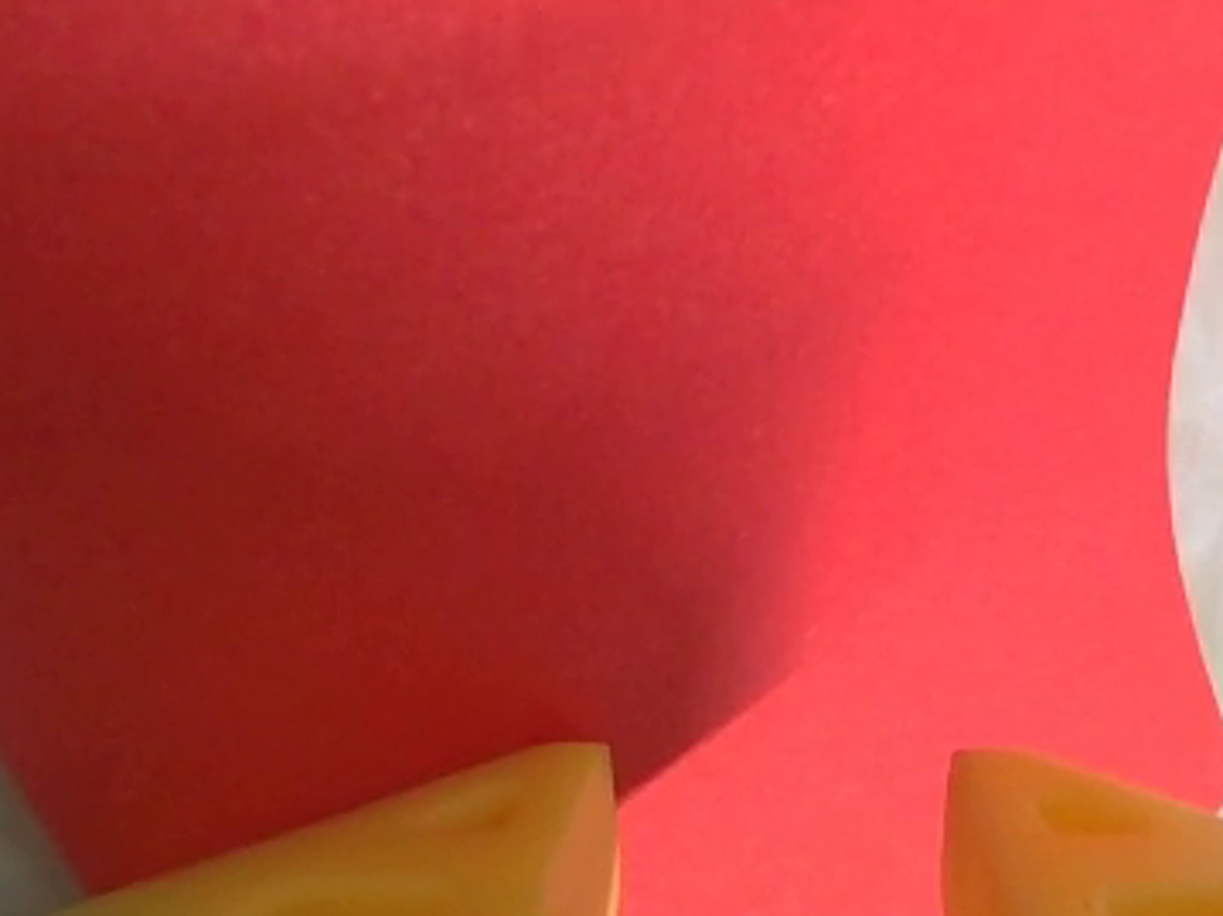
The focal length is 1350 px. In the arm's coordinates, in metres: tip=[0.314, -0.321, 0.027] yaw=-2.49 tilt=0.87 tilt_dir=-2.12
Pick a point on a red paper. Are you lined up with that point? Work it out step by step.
Red paper: at (468, 97)
Where the gripper would land, going straight down: (686, 764)
Gap right in the image ≈ -0.018 m
Gap up in the image ≈ 0.049 m
Image right, in the arm's axes = (cos(yaw), sin(yaw)) = (cos(-2.49), sin(-2.49)) = (-0.795, -0.606)
Image up, in the arm's axes = (-sin(yaw), cos(yaw)) = (0.606, -0.795)
Move = gap right × image right + gap up × image up = -0.018 × (-0.795, -0.606) + 0.049 × (0.606, -0.795) = (0.044, -0.028) m
Target = tip + move = (0.314, -0.321) + (0.044, -0.028) = (0.358, -0.349) m
Length of the move = √(0.044² + (-0.028)²) = 0.052 m
Lined up (within 0.02 m)? 0.052 ≥ 0.02, so no
